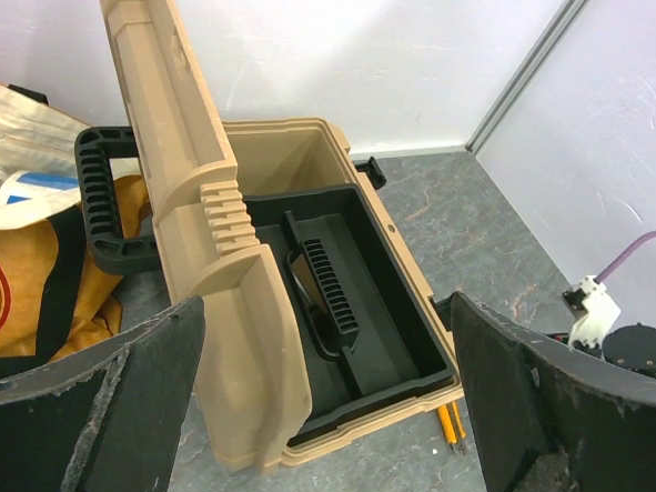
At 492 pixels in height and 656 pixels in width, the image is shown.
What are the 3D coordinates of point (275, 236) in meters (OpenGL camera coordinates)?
(-0.068, 0.013, -0.566)

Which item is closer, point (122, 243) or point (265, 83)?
point (122, 243)

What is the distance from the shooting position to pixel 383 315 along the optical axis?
545 millimetres

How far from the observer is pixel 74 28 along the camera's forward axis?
1.772ft

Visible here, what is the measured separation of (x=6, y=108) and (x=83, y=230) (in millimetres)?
192

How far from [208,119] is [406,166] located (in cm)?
76.1

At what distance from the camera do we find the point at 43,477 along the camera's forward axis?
0.218 ft

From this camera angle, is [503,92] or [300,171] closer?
[300,171]

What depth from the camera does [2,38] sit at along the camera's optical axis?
0.52 metres

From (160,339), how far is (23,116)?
1.691ft

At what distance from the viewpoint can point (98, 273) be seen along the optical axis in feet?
1.57

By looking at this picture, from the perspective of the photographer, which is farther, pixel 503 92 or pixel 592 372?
pixel 503 92

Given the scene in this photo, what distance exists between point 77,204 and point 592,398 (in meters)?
0.46

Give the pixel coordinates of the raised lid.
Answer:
[210, 261]

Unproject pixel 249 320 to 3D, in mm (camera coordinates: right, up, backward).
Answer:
(-36, -34, -199)

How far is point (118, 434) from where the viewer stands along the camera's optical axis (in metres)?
0.09

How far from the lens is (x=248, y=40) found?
64.3 centimetres

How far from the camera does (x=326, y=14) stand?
65.8cm
